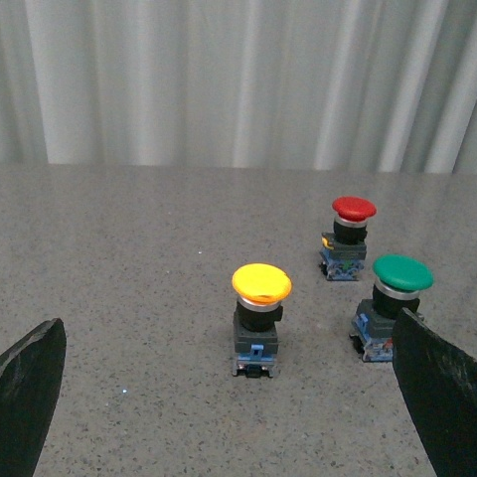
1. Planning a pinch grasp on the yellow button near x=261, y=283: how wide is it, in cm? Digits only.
3.8
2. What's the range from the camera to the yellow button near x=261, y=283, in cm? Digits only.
25.6
